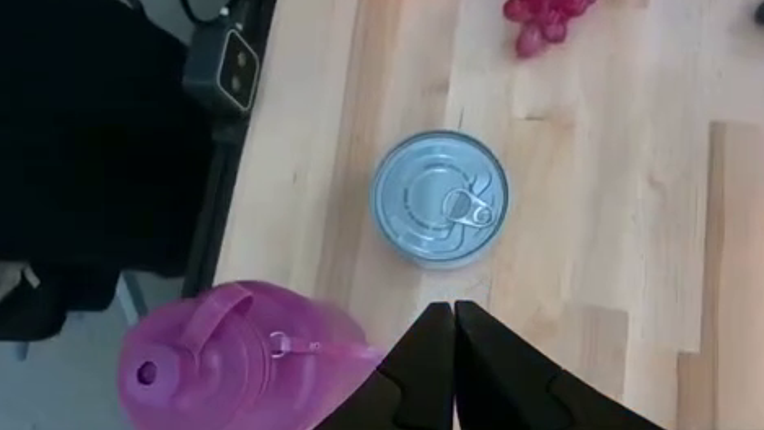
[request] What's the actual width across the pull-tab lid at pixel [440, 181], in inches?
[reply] roughly 3.3 in
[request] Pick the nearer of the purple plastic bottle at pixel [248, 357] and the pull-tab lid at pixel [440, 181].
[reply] the purple plastic bottle
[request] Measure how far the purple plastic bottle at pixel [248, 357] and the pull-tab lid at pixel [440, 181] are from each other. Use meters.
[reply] roughly 0.188 m
